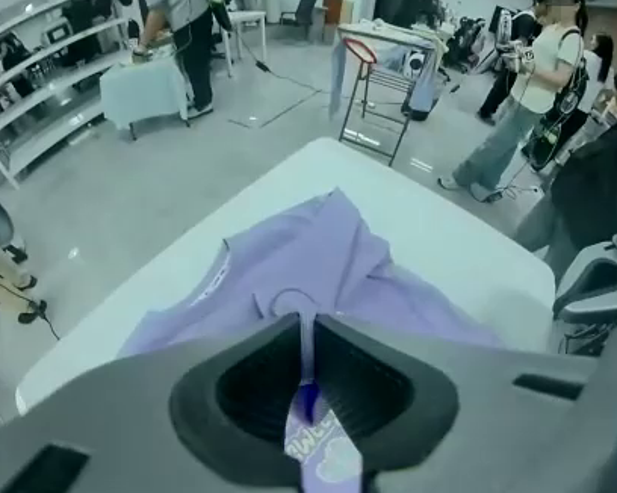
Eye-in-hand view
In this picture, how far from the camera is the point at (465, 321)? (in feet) 0.9 ft
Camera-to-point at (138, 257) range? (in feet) 3.8 ft
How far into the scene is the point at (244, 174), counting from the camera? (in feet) 5.0 ft
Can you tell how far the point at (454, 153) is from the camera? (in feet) 6.2 ft
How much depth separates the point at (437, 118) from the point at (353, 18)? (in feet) 4.5 ft
